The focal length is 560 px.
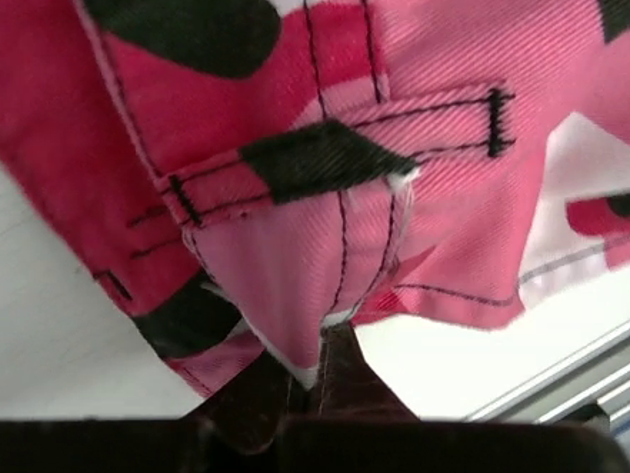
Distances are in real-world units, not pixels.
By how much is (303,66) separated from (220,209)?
2.9 centimetres

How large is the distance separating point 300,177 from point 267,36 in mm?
24

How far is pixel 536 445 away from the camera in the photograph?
3.2 centimetres

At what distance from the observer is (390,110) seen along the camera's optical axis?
0.317 ft

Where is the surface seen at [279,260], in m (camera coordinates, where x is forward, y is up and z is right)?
(0.104, -0.004, -0.006)

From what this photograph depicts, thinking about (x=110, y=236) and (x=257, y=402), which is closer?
(x=257, y=402)

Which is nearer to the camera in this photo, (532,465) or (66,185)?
(532,465)

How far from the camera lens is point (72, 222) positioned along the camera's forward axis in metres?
0.122

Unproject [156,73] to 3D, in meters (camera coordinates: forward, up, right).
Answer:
(0.099, 0.028, -0.027)

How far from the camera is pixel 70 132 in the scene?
0.113m

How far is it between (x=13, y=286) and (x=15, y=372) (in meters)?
0.028

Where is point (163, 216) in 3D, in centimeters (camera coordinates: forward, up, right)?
(12.3, 0.4, -3.2)

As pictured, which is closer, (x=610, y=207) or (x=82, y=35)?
(x=82, y=35)

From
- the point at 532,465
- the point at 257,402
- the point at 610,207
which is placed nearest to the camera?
the point at 532,465

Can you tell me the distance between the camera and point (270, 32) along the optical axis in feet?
0.314

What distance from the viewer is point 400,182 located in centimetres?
9.8

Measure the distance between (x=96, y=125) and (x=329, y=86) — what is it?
0.157ft

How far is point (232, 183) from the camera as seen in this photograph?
0.337ft

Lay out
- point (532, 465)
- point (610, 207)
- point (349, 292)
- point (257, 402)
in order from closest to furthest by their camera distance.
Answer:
1. point (532, 465)
2. point (257, 402)
3. point (349, 292)
4. point (610, 207)

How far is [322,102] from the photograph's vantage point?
97 millimetres

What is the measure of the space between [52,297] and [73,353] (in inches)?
0.76

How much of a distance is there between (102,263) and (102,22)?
2.11 inches

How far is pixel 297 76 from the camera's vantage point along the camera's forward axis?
97 millimetres
